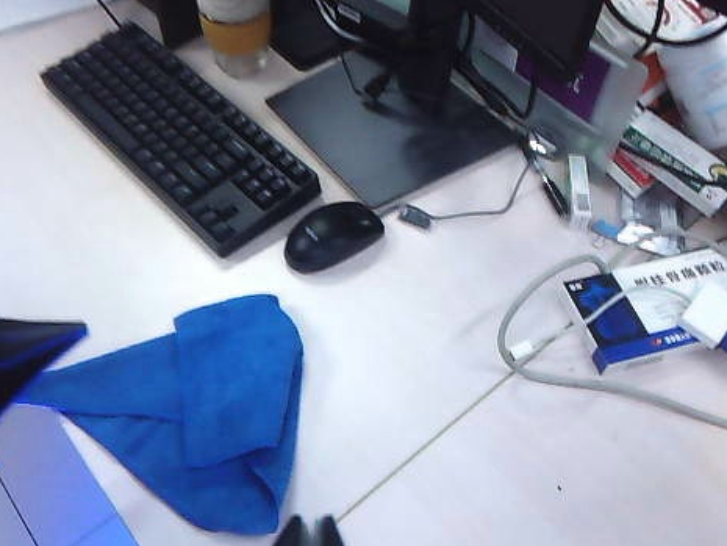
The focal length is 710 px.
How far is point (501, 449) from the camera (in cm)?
62.4
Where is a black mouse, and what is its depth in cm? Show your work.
Position in the image: (330, 233)
Edge pixels: (284, 257), (372, 213)
Apparent span = sqrt((372 - 284)**2 + (257 - 213)**2) = 98 px
True span ~ 10.5 cm
Depth = focal length * true span / apparent span = 710 * 10.5 / 98 = 76.1 cm
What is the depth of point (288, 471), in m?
0.58
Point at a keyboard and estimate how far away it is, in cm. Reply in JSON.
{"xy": [213, 165], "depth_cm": 77.2}
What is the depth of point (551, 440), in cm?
63.3
